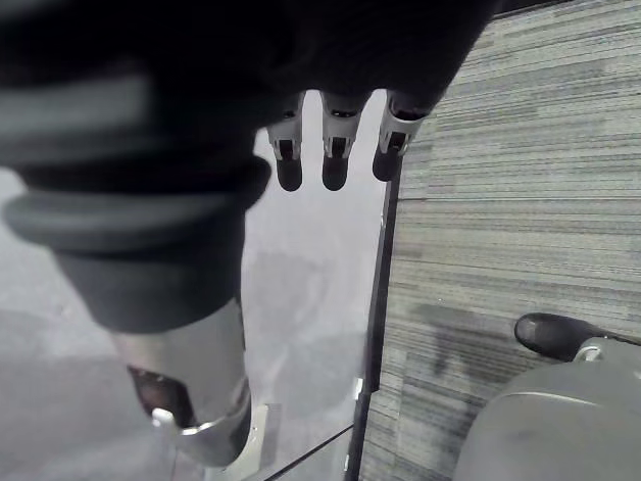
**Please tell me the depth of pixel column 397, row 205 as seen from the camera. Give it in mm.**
Roughly 735 millimetres.

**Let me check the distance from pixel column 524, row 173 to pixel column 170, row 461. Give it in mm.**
That's roughly 715 millimetres.

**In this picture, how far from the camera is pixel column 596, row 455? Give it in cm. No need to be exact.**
It's 12 centimetres away.

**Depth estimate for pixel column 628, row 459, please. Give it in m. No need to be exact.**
It's about 0.11 metres away.

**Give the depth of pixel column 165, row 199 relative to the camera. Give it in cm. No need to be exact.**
5 centimetres from the camera.

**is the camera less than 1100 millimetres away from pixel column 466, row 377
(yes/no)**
yes

